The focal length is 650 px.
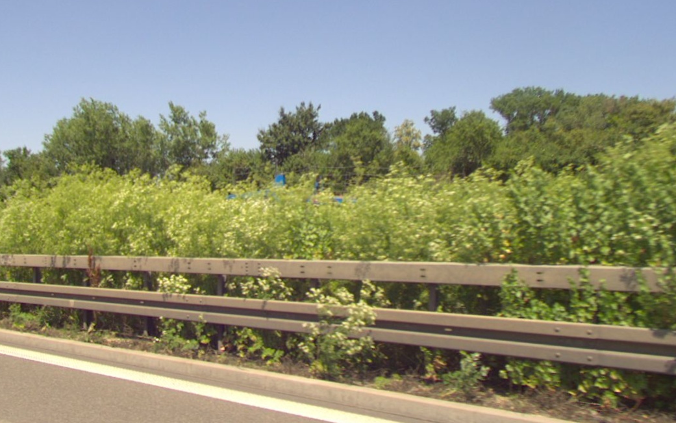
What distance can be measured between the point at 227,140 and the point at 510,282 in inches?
1712

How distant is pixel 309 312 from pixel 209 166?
39.0m

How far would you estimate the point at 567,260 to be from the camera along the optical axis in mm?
5583

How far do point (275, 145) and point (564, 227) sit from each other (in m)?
33.8

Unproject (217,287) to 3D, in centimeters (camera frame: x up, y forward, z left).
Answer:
(-88, 761, 144)

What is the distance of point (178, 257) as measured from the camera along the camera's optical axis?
7.69m

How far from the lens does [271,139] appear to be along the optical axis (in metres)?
38.9

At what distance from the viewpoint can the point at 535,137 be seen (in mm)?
33015

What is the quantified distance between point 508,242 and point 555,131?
28.4m

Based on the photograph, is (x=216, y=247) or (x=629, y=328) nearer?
(x=629, y=328)

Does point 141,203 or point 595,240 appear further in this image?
point 141,203

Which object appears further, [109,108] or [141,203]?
[109,108]

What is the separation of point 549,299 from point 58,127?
5417 cm

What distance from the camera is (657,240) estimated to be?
5.33 m

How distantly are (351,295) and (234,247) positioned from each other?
4.91ft

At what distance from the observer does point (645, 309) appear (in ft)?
16.8

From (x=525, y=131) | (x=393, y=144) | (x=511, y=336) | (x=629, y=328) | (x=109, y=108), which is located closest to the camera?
(x=629, y=328)

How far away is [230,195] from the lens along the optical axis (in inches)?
341

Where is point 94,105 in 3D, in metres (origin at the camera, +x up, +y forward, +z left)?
(8.02, 47.89, 18.74)

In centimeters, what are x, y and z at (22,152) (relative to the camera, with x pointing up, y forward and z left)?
(574, 5987, 3100)

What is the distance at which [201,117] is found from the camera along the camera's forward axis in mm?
44127

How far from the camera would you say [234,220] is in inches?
296

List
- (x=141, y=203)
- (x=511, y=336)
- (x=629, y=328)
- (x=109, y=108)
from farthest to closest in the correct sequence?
1. (x=109, y=108)
2. (x=141, y=203)
3. (x=511, y=336)
4. (x=629, y=328)
